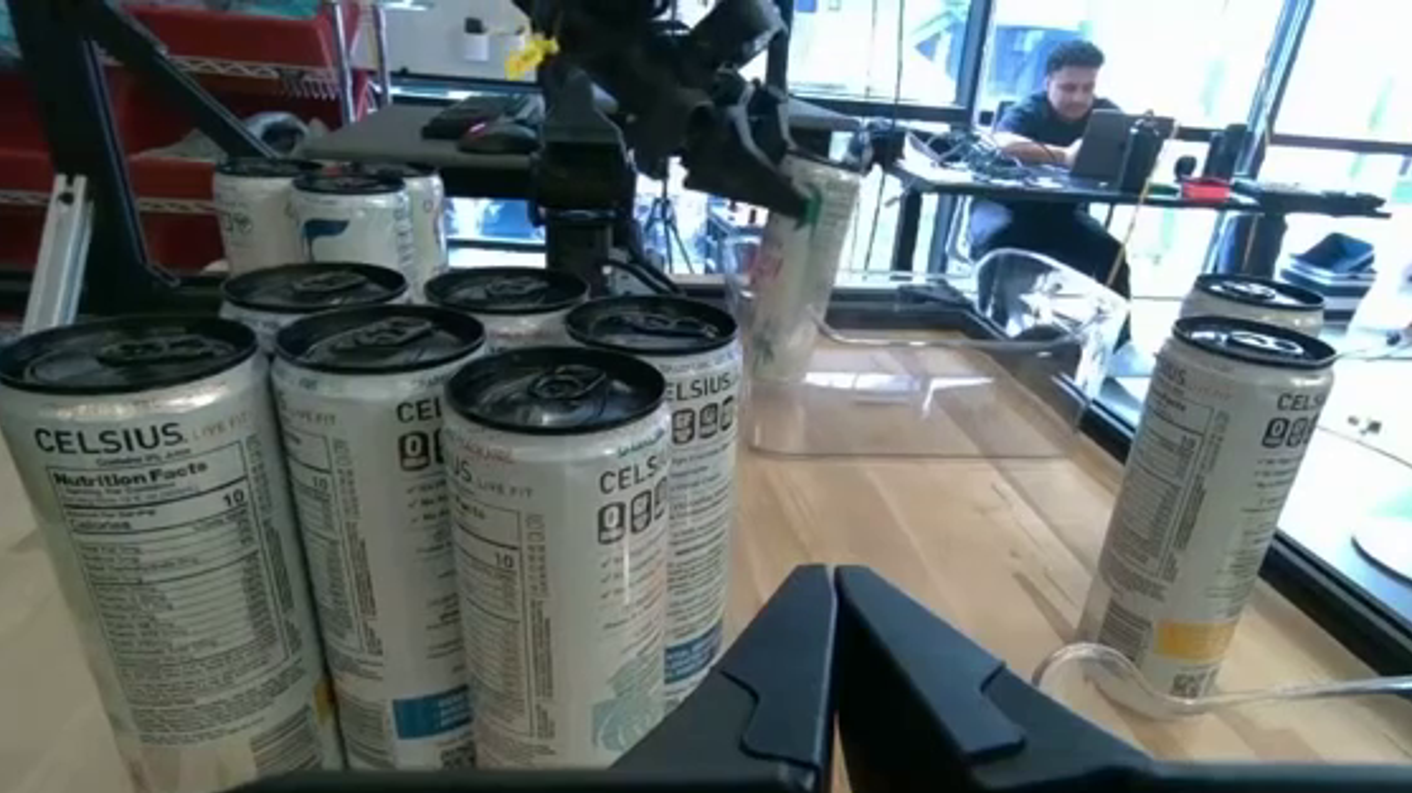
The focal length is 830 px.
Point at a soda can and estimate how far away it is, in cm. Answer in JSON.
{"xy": [1240, 388], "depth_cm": 27.7}
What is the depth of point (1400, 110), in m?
4.008
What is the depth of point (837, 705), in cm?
9.0
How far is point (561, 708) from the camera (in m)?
0.218
